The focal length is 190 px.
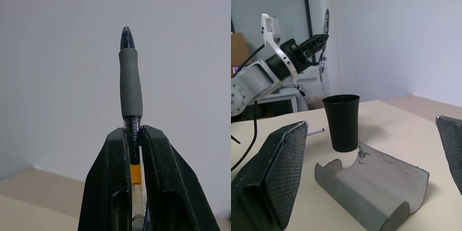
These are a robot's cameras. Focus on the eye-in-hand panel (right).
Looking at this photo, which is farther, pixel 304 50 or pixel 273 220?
pixel 304 50

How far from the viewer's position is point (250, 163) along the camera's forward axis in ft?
0.21

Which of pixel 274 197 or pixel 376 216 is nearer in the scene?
pixel 274 197

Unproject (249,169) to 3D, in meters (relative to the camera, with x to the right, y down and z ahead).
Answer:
(-0.031, 0.017, 0.062)

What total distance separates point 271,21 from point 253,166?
32.8cm

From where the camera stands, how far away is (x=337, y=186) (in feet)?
0.92

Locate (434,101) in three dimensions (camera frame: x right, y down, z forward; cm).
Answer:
(36.9, -5.8, 78.1)

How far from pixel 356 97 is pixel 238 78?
0.23 metres

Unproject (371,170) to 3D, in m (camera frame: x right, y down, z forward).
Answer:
(0.045, 0.099, 0.343)

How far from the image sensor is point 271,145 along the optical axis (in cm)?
7.1

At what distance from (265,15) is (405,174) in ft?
1.13

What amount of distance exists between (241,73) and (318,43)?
14.8 cm

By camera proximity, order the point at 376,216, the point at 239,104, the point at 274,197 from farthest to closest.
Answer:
the point at 239,104
the point at 376,216
the point at 274,197

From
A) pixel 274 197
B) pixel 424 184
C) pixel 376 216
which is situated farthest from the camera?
pixel 424 184

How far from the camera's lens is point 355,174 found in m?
0.34

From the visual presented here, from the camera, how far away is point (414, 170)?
0.28 m

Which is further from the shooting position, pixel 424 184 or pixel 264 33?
pixel 264 33

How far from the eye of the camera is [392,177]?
0.31 metres

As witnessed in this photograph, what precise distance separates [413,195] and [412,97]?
0.67 meters

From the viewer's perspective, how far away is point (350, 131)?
0.42 metres

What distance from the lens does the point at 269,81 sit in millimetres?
343

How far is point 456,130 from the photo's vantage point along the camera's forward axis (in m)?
0.08
